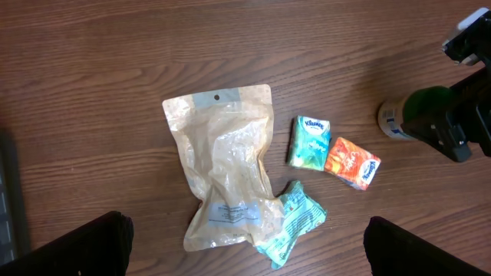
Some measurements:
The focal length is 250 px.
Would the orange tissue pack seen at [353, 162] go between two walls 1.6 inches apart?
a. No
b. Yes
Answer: a
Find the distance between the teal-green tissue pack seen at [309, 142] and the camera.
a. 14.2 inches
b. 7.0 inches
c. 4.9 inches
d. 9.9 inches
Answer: a
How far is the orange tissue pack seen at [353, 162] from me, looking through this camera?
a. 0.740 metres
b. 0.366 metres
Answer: b
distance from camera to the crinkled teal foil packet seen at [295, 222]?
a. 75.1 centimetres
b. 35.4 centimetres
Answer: b
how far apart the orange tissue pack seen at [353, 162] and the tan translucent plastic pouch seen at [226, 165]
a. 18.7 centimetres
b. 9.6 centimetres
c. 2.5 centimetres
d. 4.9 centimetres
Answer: a
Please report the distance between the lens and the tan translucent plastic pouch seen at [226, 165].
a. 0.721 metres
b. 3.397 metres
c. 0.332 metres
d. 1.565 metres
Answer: c
